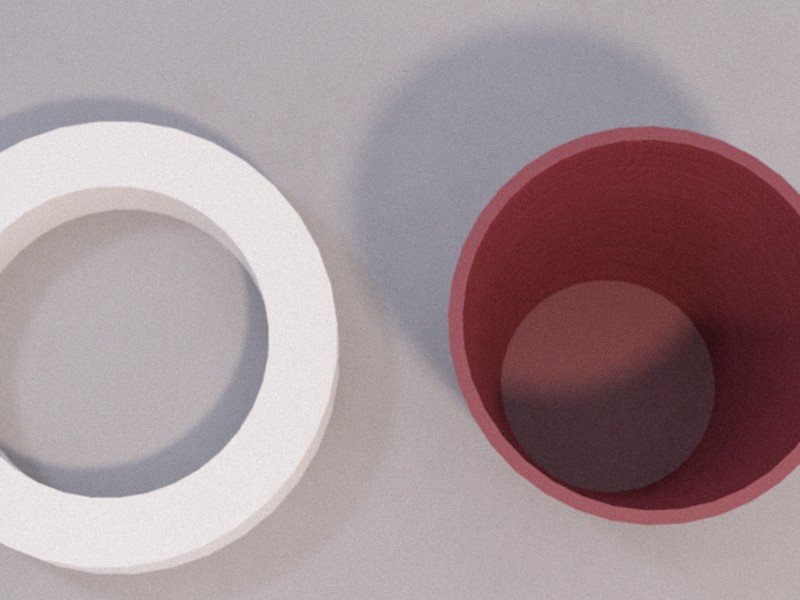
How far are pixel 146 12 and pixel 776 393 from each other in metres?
0.192

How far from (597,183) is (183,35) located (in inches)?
5.26

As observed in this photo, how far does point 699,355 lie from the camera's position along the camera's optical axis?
0.522 m

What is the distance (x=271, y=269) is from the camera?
50.5cm

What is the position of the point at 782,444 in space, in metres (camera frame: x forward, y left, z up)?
(0.443, -0.081, -0.031)

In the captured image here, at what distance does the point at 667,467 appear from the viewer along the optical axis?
1.694ft

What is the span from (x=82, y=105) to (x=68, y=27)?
21mm

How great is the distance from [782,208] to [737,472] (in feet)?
0.191

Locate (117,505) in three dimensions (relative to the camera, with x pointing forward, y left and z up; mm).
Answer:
(494, 67, -48)

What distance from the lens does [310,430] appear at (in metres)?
0.498

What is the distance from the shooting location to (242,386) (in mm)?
524

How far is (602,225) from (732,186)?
0.044 m

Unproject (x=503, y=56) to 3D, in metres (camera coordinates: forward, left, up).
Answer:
(0.541, -0.027, 0.063)

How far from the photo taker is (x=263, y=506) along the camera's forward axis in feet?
1.628

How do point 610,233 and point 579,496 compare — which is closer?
point 579,496

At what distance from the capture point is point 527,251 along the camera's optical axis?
1.578ft

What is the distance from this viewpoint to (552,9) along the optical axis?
543mm

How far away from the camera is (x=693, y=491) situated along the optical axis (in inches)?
18.17

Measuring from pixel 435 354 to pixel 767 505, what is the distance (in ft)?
0.297

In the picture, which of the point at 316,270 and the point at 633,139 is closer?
the point at 633,139
